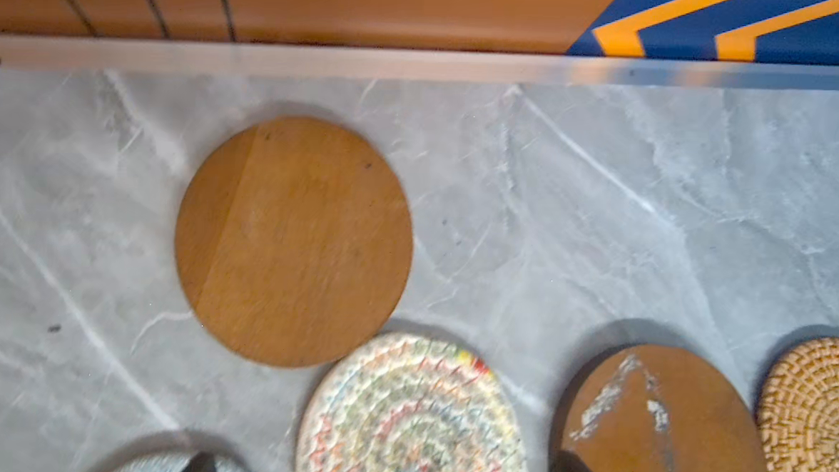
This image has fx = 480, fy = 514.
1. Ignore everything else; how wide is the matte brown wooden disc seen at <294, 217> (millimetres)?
107 millimetres.
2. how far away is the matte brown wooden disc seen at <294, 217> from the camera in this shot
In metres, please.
0.225 metres.
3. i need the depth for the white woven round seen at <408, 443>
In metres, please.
0.220 metres.
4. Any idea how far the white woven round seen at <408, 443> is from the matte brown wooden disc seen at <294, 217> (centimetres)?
11.0 centimetres.
